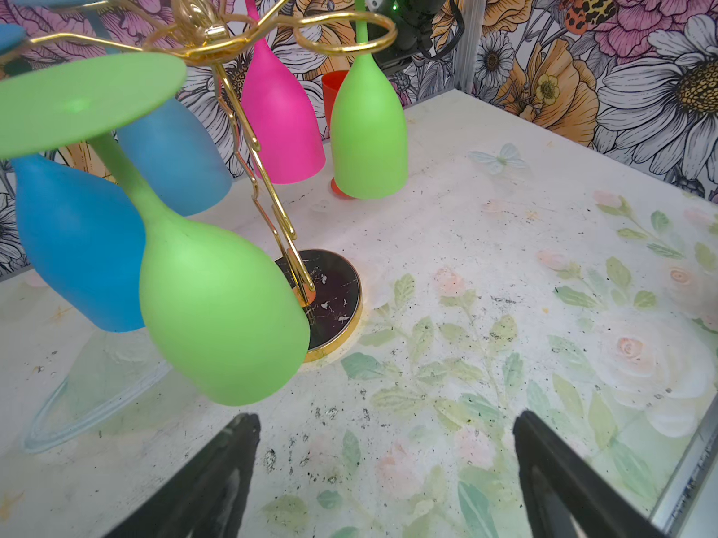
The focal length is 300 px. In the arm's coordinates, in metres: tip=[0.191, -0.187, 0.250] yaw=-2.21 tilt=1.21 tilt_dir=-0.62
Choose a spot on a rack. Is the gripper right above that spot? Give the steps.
Rack: at (335, 294)
Going straight down, the gripper lands at: (393, 513)
Offset right in the picture ≈ -0.070 m
Offset up in the picture ≈ 0.211 m
Picture right, in the arm's axes = (cos(yaw), sin(yaw)) = (cos(-2.21), sin(-2.21)) = (-0.597, -0.803)
Picture up, in the arm's axes = (-sin(yaw), cos(yaw)) = (0.803, -0.597)
Move = offset right × picture right + offset up × picture up = -0.070 × (-0.597, -0.803) + 0.211 × (0.803, -0.597) = (0.211, -0.070) m
Goal = tip + move = (0.191, -0.187) + (0.211, -0.070) = (0.402, -0.257) m
Length of the move = √(0.211² + (-0.070)²) = 0.222 m
Lined up (within 0.02 m)? 0.222 ≥ 0.02, so no
